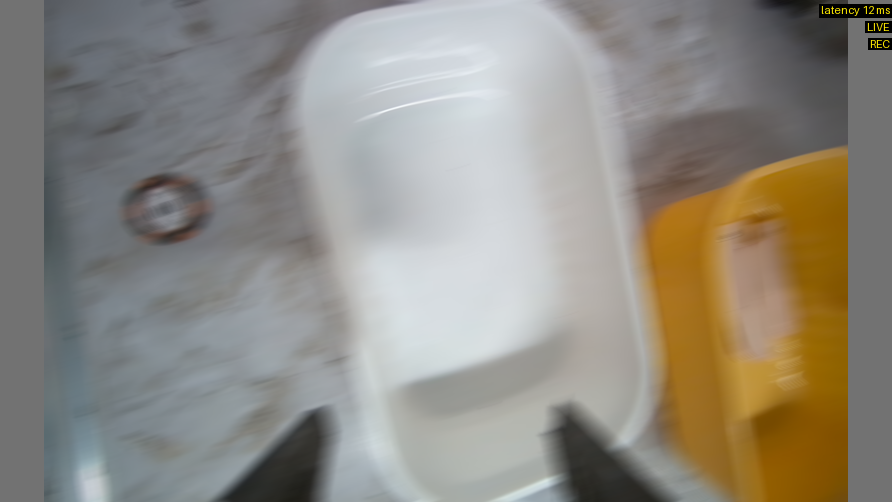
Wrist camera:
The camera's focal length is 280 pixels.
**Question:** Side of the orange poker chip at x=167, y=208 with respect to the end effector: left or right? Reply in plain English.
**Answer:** Measured against the claw, the orange poker chip at x=167, y=208 lies left.

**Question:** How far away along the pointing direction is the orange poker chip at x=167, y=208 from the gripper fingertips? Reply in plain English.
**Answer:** In the pointing direction, the distance still to close between the jaws and the orange poker chip at x=167, y=208 is 10.9 centimetres.

